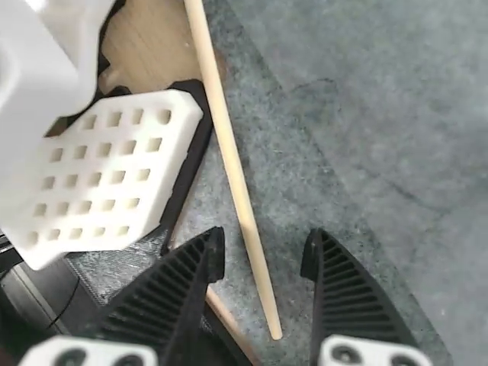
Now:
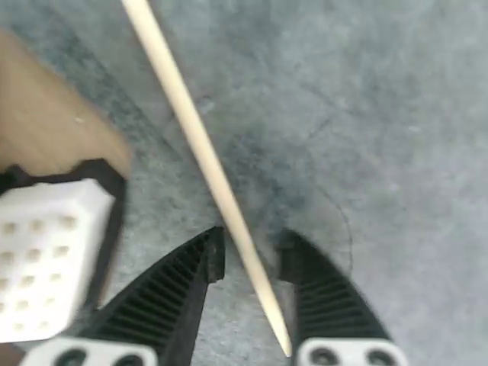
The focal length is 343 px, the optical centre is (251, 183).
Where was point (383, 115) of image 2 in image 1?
[451, 30]
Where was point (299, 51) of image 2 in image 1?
out of view
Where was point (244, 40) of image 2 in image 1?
out of view
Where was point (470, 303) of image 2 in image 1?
out of view
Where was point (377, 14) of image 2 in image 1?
out of view
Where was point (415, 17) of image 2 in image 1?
out of view
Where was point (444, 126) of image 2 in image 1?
out of view
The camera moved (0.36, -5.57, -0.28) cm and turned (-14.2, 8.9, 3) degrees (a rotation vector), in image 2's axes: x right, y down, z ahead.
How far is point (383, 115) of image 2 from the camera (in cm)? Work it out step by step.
Same point in image 1: (451, 30)
Lens distortion: small
With the camera's turn undone = (451, 30) rotated by (14.2, -8.9, -3) degrees = (399, -79)
Shift in y = -79 - 115 = -194 px
Pixels from centre = -79 - 183 = -262 px
Depth = (focal length * move down - pixels from centre * move ahead) / shift = (343 * (-5.57) - (-262) * (-0.28)) / (-194) = (-1910.51 - 73.36) / (-194) = -1983.87 / (-194) = 10.2 cm
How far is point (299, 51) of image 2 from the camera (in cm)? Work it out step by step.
Same point in image 1: out of view, so can't triangulate
Depth by eye ~ 9.5 cm
